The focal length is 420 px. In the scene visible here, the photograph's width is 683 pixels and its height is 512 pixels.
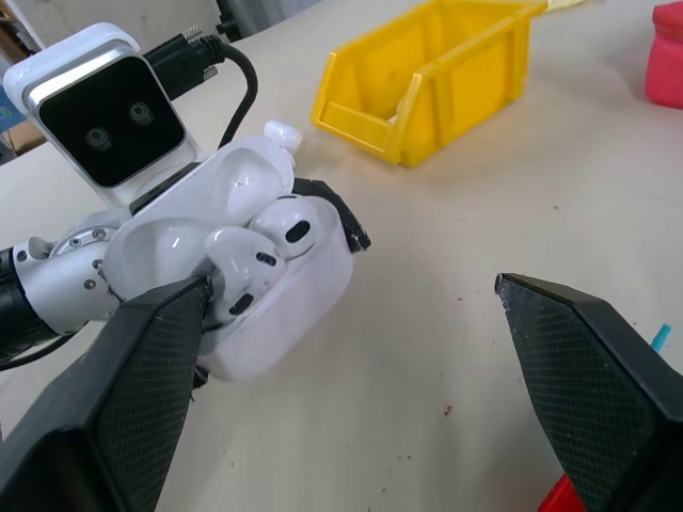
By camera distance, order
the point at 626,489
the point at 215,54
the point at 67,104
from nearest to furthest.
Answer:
the point at 626,489
the point at 67,104
the point at 215,54

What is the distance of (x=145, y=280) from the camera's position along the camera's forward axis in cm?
11.6

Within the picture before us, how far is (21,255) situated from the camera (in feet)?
0.745

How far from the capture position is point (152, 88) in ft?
0.517

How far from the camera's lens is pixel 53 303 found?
0.223m

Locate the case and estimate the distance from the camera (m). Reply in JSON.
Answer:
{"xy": [271, 304], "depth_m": 0.114}

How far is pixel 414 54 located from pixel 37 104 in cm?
36.4

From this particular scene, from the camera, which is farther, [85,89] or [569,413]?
[85,89]

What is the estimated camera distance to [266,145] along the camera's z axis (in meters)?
0.116

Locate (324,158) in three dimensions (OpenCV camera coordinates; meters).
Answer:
(-0.012, -0.090, 0.389)

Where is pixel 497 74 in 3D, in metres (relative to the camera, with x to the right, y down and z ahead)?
(0.132, -0.151, 0.349)

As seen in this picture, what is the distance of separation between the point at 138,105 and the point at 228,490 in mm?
177

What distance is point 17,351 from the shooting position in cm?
23.0

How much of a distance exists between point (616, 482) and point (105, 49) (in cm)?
19.0

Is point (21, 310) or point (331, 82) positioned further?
point (331, 82)

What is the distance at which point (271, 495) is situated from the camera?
0.196m

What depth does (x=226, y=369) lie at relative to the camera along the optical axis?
0.114 meters

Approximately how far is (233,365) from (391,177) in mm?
257
